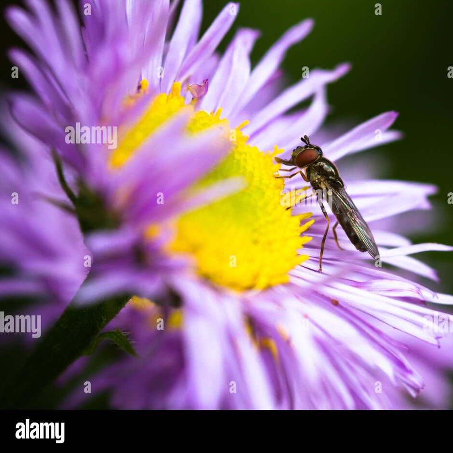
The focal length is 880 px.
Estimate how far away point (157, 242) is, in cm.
3.9
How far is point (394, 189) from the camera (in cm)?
5.4
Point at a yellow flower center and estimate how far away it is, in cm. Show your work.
Position in the image: (234, 218)
Endpoints: (143, 80), (281, 283)
Span in the image = √((281 − 143)² + (283 − 80)²) = 245 px
Actual span ≈ 1.3 cm
Depth = focal length × actual span / span in the image = 880 × 1.3 / 245 = 4.7 cm
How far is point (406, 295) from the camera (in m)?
0.045
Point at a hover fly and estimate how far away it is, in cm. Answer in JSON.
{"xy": [335, 197], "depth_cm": 5.3}
